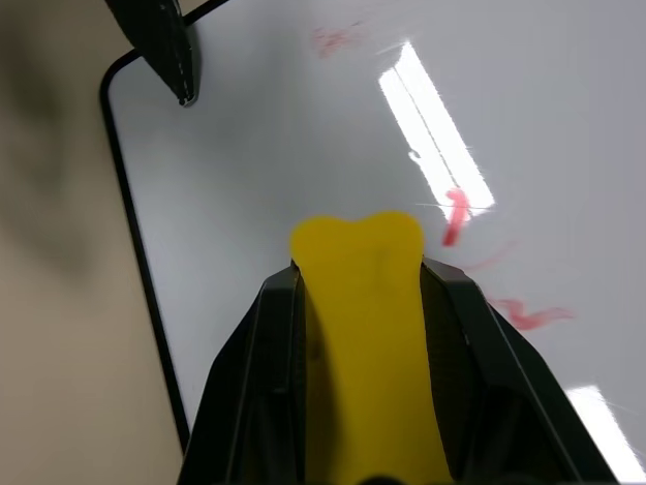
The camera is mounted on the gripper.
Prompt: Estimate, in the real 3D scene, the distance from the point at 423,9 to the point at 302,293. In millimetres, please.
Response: Close to 105 millimetres.

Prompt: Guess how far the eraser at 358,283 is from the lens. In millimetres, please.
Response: The depth is 93 millimetres.

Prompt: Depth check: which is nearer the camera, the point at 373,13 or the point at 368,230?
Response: Closer: the point at 368,230

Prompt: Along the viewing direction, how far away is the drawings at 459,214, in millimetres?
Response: Its depth is about 120 millimetres.

